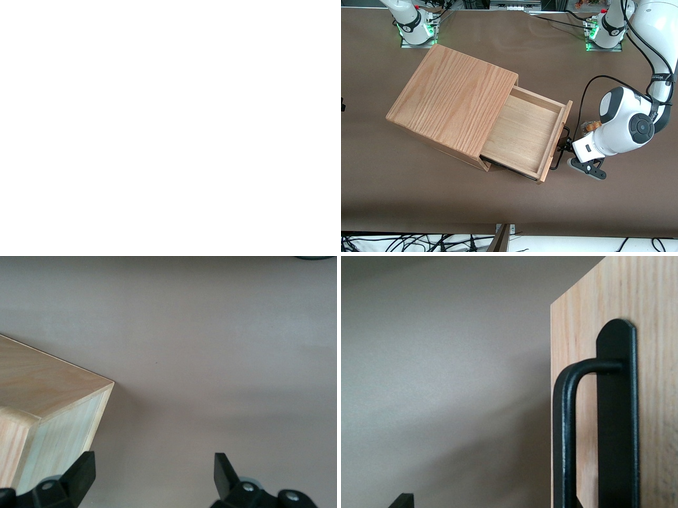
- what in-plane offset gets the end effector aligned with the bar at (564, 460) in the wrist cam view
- right by 0.038 m / up by 0.036 m
